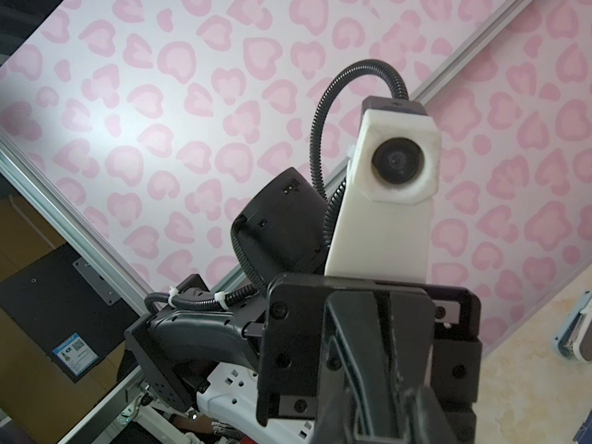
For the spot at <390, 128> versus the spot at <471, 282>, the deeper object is the spot at <471, 282>.
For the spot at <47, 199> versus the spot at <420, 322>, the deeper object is the spot at <47, 199>.
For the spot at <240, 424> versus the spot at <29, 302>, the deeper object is the spot at <29, 302>.
